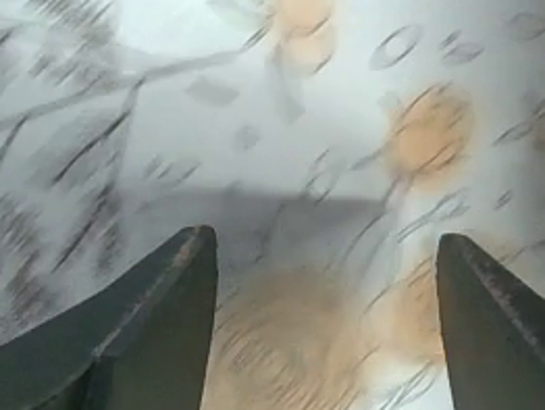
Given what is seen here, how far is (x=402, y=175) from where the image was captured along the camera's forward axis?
0.164 meters

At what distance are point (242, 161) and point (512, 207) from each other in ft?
0.207

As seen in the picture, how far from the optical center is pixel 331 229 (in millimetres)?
162

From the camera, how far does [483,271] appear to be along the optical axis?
0.390 feet

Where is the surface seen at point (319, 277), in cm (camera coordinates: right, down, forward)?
(1.0, 1.4, 16.4)

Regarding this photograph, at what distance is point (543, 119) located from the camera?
17.2 centimetres

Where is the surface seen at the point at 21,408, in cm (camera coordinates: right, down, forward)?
(-2.1, 1.7, 7.2)

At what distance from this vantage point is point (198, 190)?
0.494 feet

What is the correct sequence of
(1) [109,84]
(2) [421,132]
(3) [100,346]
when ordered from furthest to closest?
(2) [421,132] → (1) [109,84] → (3) [100,346]

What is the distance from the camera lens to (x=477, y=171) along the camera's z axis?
0.557 feet

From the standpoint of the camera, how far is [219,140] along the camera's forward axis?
14.9cm

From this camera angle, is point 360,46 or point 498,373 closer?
point 498,373

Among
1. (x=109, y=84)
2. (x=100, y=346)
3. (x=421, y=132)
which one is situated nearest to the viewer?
(x=100, y=346)

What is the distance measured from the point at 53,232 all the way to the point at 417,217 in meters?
0.072

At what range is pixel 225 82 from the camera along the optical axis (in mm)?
146

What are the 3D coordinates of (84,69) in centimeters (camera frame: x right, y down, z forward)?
(-3.1, -2.3, 13.8)

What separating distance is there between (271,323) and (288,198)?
0.026 m

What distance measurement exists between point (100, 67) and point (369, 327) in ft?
0.252

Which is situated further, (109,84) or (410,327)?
(410,327)

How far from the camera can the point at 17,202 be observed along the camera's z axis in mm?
141

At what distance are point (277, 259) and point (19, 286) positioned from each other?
47 mm
